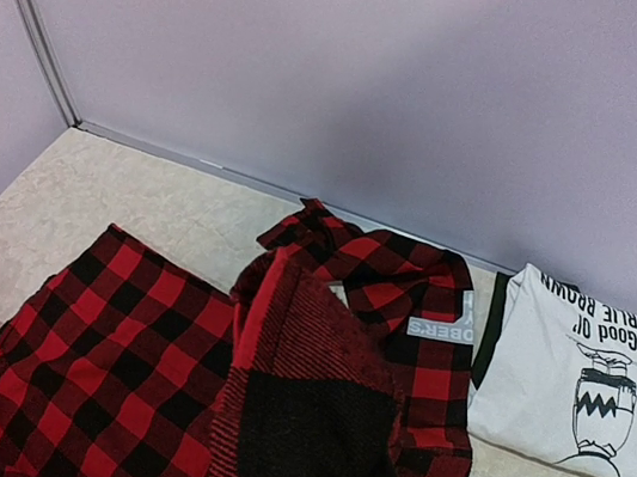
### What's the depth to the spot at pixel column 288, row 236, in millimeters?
520

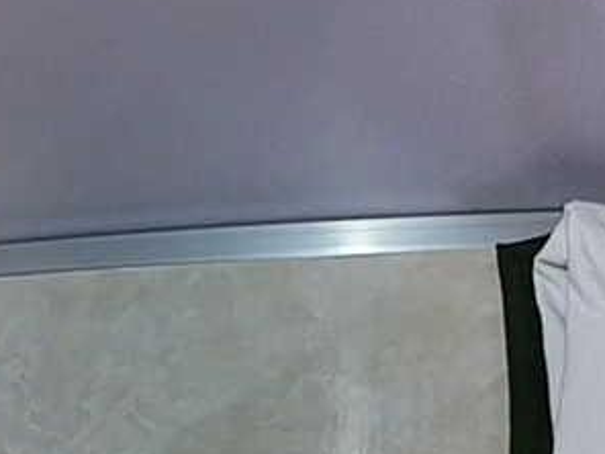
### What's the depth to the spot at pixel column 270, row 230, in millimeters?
346

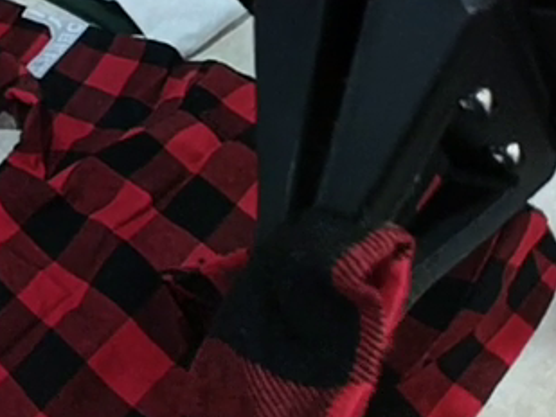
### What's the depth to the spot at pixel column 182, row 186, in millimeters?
441

